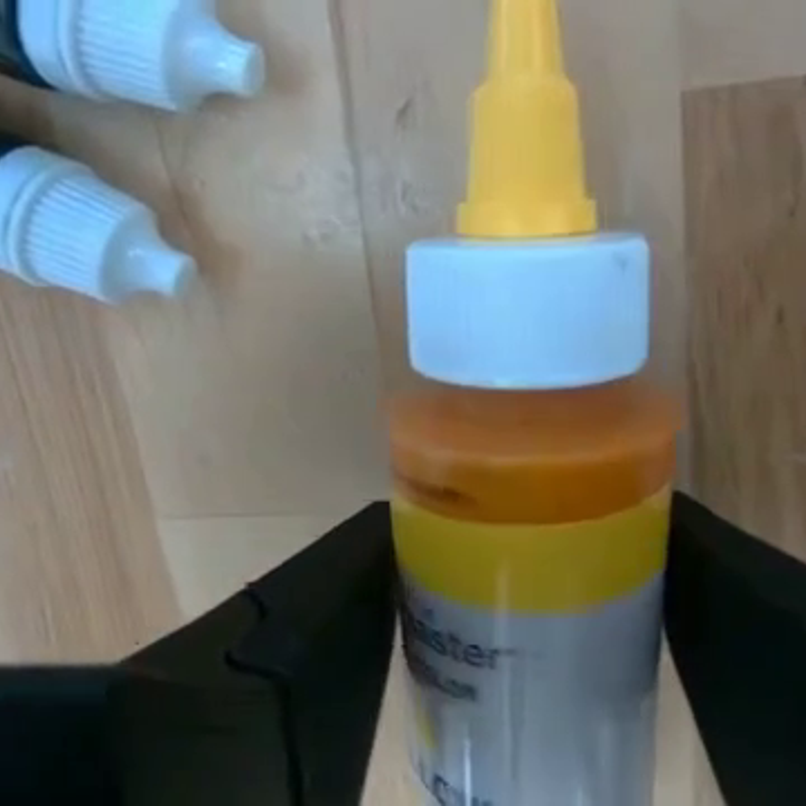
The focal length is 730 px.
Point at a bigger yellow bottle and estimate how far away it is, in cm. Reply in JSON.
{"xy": [533, 435], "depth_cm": 7.5}
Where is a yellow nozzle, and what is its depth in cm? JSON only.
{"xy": [529, 202], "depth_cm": 7.4}
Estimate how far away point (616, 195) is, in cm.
8.8
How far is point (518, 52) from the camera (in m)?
0.07
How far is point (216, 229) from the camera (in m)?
0.10
